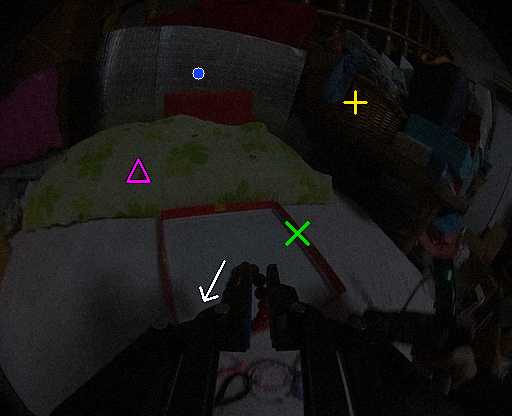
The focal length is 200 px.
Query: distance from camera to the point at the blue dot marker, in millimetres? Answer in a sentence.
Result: From the viewpoint of this photo, the point at the blue dot marker is 674 mm away.
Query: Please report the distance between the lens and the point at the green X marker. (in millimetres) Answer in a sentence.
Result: The z-distance from the camera to the point at the green X marker is 401 mm.
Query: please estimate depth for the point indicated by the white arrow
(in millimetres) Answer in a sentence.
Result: The point indicated by the white arrow sits 256 mm from the camera.
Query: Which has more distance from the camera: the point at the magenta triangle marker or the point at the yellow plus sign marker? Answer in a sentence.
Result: Between the point at the magenta triangle marker and the point at the yellow plus sign marker, the one that lies farther from the camera is the point at the yellow plus sign marker.
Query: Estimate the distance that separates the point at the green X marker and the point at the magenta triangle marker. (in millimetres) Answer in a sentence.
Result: Measured in 3D, the distance from the point at the green X marker to the point at the magenta triangle marker is 359 mm.
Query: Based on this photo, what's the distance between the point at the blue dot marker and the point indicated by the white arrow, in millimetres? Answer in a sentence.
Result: distance from the point at the blue dot marker to the point indicated by the white arrow is roughly 891 mm
